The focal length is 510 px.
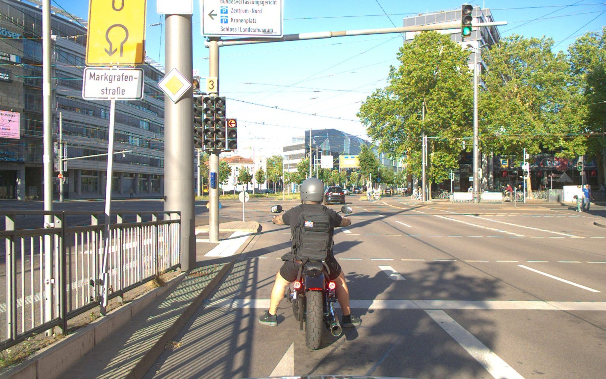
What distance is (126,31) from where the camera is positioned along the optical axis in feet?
17.2

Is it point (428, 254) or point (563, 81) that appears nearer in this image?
point (428, 254)

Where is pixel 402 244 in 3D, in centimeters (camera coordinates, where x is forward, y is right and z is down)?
(1394, 259, 152)

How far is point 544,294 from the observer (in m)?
7.51

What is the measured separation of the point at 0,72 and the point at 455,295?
71147mm

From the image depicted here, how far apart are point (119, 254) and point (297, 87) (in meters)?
13.2

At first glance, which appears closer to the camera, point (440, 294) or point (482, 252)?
point (440, 294)

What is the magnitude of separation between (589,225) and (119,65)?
73.6ft

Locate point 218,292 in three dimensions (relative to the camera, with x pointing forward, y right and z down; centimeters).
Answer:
(744, -130, 147)

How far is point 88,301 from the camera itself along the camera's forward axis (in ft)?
15.5

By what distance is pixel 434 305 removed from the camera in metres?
6.78

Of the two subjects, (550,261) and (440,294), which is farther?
(550,261)

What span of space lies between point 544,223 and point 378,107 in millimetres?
44167

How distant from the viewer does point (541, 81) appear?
61.4m

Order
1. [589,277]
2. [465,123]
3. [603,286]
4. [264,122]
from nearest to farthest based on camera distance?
[603,286], [589,277], [264,122], [465,123]

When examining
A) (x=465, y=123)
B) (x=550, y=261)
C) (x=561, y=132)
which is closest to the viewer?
(x=550, y=261)

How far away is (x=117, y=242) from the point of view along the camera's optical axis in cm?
1349

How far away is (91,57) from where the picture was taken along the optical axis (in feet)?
17.0

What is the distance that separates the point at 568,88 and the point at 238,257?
208ft

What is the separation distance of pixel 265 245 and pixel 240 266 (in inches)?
137

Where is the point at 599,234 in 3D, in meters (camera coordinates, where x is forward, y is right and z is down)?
(18.17, 10.40, 1.62)

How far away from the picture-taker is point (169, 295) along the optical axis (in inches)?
258

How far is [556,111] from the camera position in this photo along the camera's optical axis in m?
66.3
